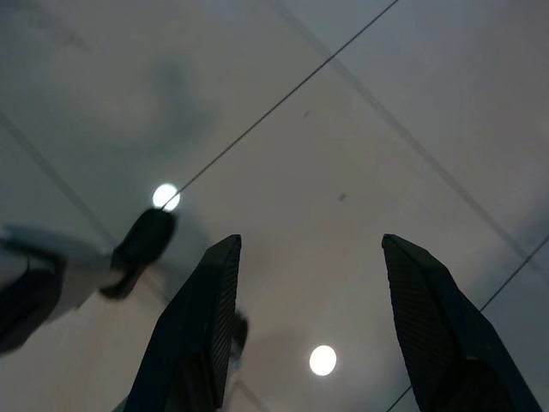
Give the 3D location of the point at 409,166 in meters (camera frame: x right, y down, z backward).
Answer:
(0.285, -0.072, -0.728)

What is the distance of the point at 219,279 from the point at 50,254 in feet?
1.203

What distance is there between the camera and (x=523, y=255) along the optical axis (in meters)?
0.705

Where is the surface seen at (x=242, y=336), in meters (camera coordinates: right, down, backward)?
(-0.056, 0.246, -0.635)

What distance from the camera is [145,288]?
65.6 centimetres

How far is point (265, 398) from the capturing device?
628mm

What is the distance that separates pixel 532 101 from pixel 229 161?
752 millimetres

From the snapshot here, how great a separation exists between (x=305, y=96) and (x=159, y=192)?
0.356 m

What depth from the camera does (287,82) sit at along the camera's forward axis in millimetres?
728

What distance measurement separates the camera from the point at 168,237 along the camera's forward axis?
0.672m

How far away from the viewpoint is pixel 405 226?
2.296ft

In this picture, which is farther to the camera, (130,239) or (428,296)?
(130,239)

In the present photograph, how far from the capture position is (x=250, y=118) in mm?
711

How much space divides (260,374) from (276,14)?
0.737 m

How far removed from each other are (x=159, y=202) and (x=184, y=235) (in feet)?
0.269

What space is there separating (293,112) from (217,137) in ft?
0.538

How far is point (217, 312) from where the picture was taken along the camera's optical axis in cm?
7.6

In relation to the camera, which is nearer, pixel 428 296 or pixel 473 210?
pixel 428 296

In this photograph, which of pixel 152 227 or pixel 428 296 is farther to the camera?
pixel 152 227

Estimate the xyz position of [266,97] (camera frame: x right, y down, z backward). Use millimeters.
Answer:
(-14, -215, -721)

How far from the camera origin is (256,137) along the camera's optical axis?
70.4 centimetres
